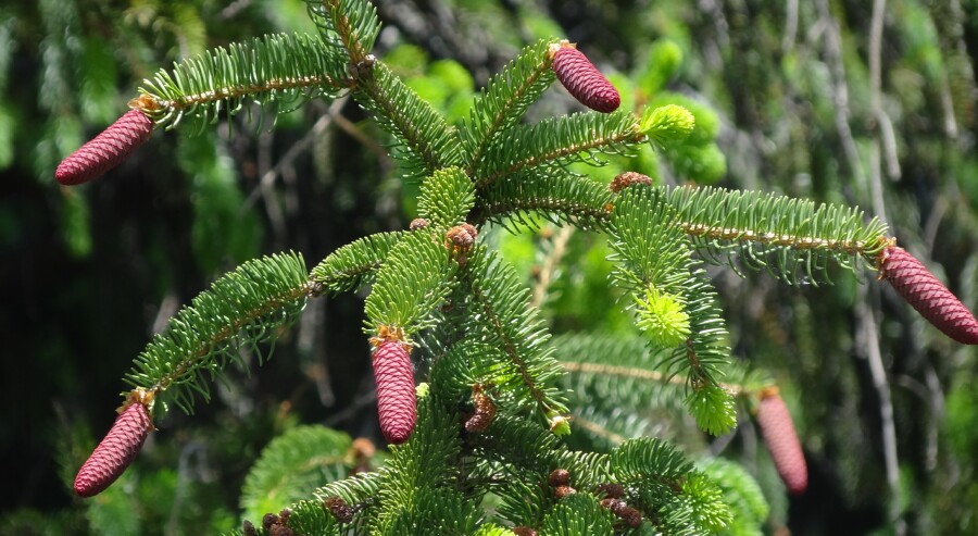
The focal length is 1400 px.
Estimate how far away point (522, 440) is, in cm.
66.3
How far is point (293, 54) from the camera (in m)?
0.651
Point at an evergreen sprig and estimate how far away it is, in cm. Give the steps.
Position in the image: (777, 233)
Opposite edges: (668, 202), (881, 248)
Size in the image = √((881 - 668)² + (248 - 202)²) = 218 px
Real size ≈ 10.1 cm
Distance from the camera = focal length · real size / size in the image = 1400 · 10.1 / 218 = 64.9 cm
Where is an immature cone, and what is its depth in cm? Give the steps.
Position in the image: (395, 390)
Opposite edges: (389, 339), (400, 443)
Size in the image = √((400 - 389)² + (443 - 339)²) = 105 px
Real size ≈ 4.2 cm
Distance from the camera = focal length · real size / size in the image = 1400 · 4.2 / 105 = 56.0 cm
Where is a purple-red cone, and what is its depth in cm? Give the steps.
Position in the image: (782, 443)
Opposite edges: (765, 394), (800, 493)
Size in the image = √((800 - 765)² + (493 - 394)²) = 105 px
Real size ≈ 5.9 cm
Distance from the camera = focal length · real size / size in the image = 1400 · 5.9 / 105 = 78.7 cm
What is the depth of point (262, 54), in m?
0.645
